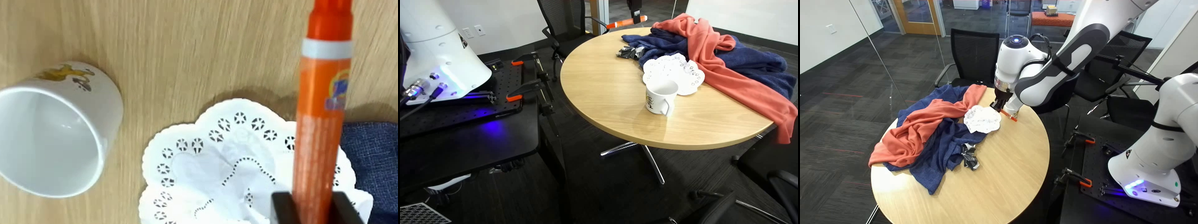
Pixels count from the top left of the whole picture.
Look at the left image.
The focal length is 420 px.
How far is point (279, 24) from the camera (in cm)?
33.7
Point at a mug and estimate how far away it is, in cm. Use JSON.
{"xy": [48, 131], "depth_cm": 38.5}
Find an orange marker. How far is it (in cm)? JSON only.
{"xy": [324, 101], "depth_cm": 14.7}
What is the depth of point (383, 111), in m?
0.371
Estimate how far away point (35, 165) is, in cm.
34.7
